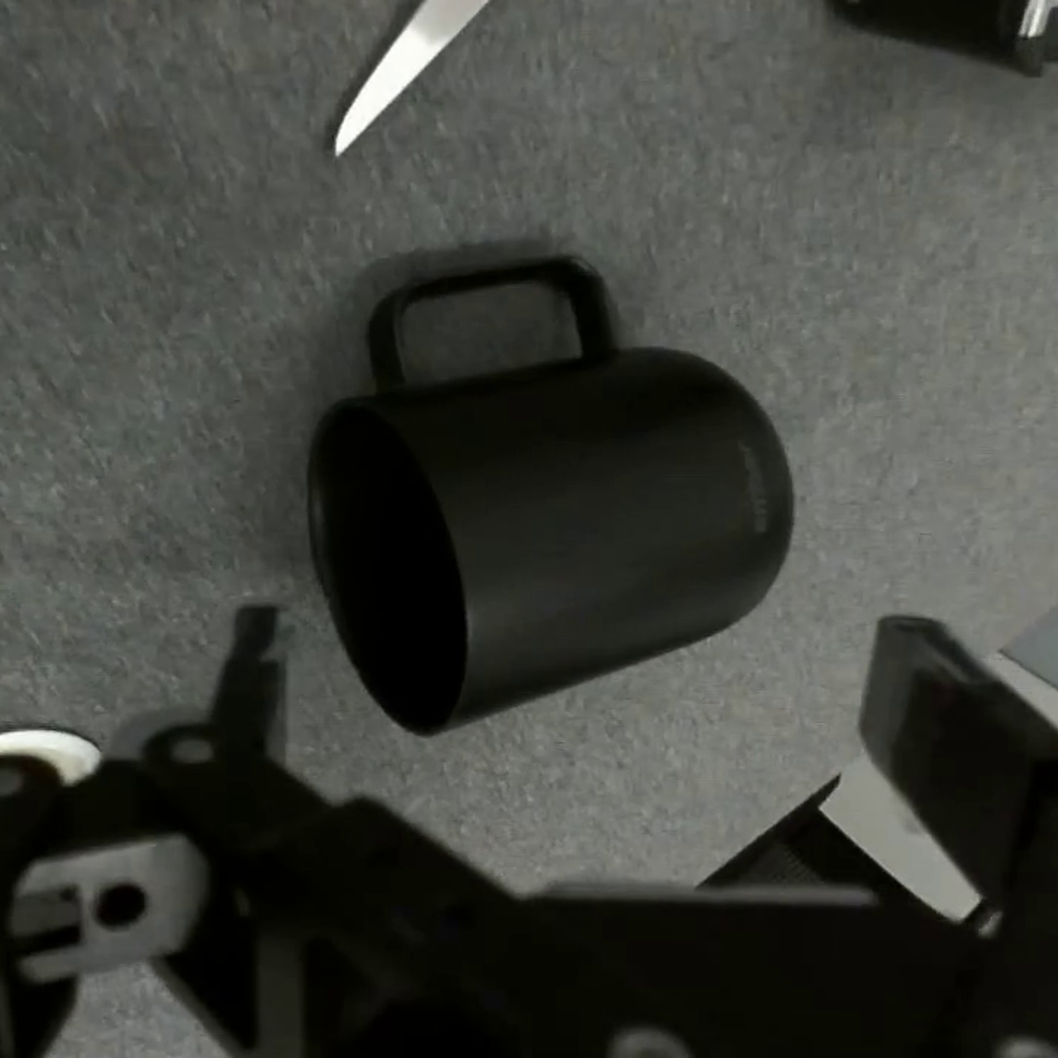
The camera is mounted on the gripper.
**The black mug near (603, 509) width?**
The black mug near (603, 509) is roughly 0.119 metres across.

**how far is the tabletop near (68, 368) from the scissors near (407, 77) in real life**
A string stretched from the scissors near (407, 77) to the tabletop near (68, 368) would measure 0.103 metres.

